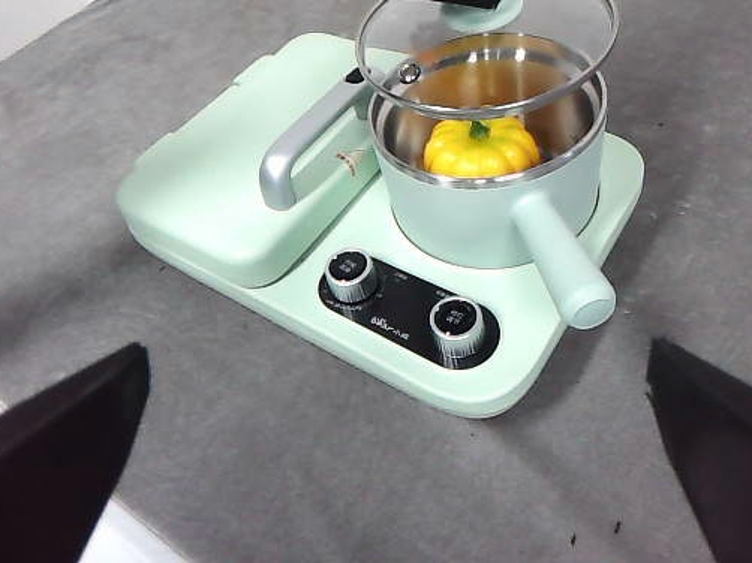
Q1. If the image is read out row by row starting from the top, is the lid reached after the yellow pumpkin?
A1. No

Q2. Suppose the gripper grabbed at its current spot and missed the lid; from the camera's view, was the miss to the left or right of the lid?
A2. Left

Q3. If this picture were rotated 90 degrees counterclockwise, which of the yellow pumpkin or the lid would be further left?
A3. The lid

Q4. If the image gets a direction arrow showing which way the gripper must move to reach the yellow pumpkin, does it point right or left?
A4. Right

